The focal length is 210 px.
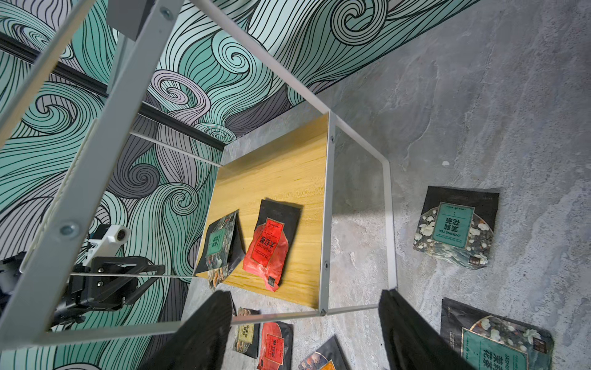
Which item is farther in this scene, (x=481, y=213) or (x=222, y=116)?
(x=222, y=116)

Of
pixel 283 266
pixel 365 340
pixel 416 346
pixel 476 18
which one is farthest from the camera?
pixel 476 18

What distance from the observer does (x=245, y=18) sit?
0.437 metres

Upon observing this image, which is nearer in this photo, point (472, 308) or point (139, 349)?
point (472, 308)

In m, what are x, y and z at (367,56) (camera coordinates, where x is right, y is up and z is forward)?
(0.149, 0.260, 0.459)

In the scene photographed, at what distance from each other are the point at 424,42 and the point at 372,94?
11.2 centimetres

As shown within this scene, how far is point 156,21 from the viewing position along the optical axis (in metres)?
0.127

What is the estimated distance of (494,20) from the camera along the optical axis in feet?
0.979

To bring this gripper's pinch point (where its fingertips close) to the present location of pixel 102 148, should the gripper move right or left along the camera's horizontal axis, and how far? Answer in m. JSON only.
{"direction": "left", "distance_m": 0.097}

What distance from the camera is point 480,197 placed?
248 mm

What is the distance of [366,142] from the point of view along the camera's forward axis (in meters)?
0.303

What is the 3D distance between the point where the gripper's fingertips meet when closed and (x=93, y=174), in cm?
11.1

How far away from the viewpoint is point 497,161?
9.89 inches

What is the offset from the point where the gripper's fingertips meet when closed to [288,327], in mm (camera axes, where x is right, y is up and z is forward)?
(-23, -203, 294)

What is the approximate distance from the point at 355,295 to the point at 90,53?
84.7 centimetres

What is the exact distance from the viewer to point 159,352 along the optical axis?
62 mm

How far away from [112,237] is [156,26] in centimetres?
44.3

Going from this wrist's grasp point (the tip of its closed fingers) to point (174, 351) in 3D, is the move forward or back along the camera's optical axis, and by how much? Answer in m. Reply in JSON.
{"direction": "back", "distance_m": 0.032}

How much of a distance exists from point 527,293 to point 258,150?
35.8 cm

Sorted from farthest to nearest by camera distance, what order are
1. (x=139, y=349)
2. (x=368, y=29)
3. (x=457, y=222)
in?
(x=139, y=349) → (x=368, y=29) → (x=457, y=222)

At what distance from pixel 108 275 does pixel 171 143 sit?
1.793 feet

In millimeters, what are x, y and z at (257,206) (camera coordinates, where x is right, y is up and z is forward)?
(-60, -31, 291)

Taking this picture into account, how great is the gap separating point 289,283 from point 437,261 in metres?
0.193

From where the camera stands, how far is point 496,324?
213 millimetres

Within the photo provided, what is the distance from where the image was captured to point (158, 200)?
739mm

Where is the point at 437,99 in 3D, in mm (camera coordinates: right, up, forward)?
(212, 121, 323)

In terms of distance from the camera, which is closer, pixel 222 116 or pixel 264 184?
pixel 264 184
